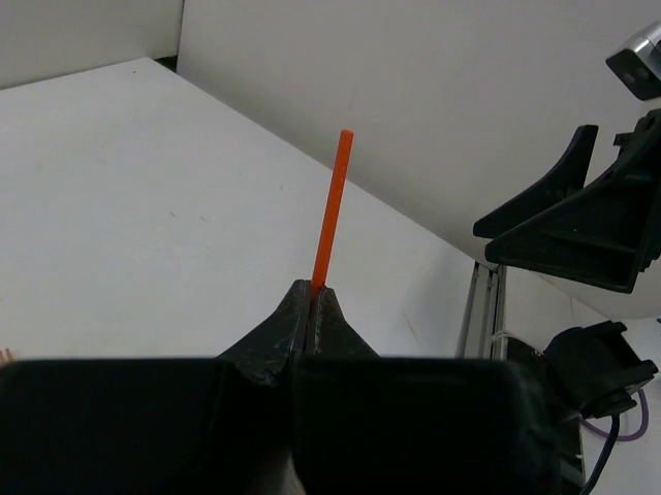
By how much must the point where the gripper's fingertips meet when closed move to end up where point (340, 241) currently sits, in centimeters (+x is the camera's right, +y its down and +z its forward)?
(2.0, -3.0, 43.8)

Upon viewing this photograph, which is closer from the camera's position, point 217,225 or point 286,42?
point 217,225

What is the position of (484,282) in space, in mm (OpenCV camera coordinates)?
(265, 53, 694)

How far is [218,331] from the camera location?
416mm

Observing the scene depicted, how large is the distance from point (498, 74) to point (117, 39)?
1.966 feet

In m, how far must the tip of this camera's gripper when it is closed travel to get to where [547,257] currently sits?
0.169

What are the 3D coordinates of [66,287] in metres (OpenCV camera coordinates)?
(-0.253, 0.035, 0.385)

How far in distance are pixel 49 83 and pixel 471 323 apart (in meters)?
0.705

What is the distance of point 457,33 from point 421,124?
0.461ft

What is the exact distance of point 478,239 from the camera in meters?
0.737

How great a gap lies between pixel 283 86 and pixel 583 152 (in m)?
0.551

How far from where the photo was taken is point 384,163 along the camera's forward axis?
2.395 feet

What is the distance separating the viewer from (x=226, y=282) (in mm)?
463

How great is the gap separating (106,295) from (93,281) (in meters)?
0.021

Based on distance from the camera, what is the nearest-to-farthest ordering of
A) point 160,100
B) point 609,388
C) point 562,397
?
1. point 609,388
2. point 562,397
3. point 160,100

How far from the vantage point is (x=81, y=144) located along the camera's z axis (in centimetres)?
51.8

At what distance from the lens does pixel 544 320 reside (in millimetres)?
642

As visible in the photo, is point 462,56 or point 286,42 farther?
point 286,42

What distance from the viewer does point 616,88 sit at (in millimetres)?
540

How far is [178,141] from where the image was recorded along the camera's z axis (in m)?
0.600

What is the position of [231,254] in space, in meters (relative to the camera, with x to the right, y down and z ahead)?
(-0.120, 0.004, 0.494)

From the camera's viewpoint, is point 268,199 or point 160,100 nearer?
point 268,199

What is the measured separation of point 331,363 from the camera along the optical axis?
0.117ft

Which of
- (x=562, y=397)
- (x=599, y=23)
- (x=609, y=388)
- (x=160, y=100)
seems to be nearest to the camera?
(x=609, y=388)

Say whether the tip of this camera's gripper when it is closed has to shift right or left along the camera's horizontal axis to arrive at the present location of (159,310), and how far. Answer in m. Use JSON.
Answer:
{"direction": "left", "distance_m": 0.166}

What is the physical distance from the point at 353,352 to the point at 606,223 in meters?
0.213

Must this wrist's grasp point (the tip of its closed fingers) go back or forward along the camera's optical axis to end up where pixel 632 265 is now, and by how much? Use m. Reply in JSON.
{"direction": "forward", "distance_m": 0.077}
